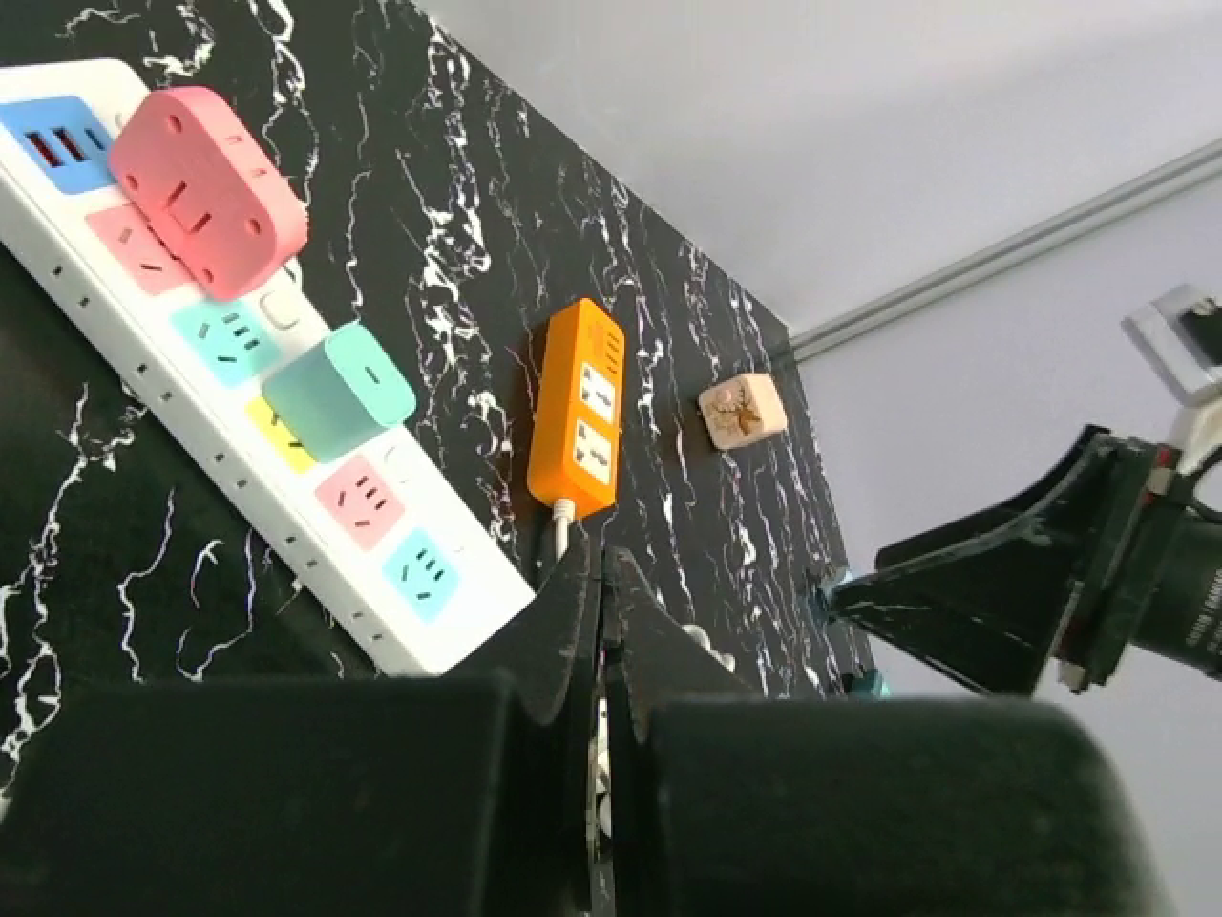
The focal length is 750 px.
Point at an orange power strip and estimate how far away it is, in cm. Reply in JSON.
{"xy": [575, 449], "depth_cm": 45.4}
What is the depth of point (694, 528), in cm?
60.6
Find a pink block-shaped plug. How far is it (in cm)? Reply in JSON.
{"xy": [188, 163], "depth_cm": 25.6}
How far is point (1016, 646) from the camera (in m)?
0.266
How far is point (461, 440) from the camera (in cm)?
42.3
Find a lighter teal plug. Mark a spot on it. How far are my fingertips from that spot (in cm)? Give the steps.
Where the fingertips would meet: pixel (604, 562), depth ≈ 14.9 cm
Lighter teal plug: pixel (340, 392), depth ≈ 28.0 cm
Ahead = object depth - fingertip depth = 28.0 - 14.9 = 13.1 cm
Right of the fingertips ≈ -10.1 cm
Down from the fingertips ≈ -4.7 cm
Total distance = sqrt(ahead^2 + right^2 + down^2) = sqrt(13.1^2 + (-10.1)^2 + (-4.7)^2) = 17.2 cm
